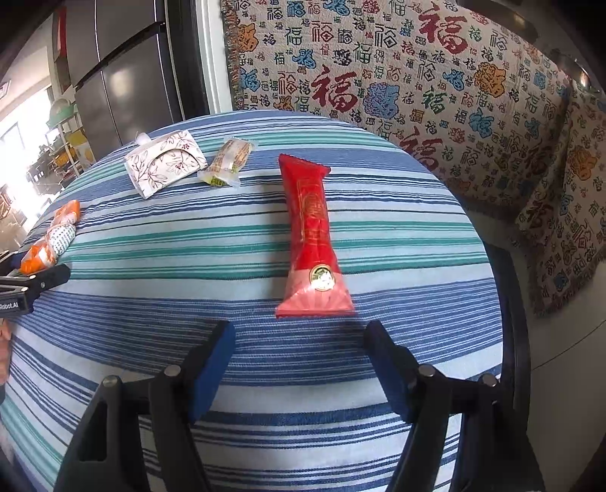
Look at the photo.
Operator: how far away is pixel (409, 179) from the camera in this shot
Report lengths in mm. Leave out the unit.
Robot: 227
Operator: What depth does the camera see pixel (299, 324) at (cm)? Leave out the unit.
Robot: 12.7
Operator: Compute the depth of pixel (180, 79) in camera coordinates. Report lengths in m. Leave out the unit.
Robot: 0.459
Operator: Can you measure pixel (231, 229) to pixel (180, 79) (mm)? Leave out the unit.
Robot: 652
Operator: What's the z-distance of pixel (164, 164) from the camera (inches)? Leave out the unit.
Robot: 8.1
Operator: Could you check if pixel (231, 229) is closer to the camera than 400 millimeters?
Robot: yep
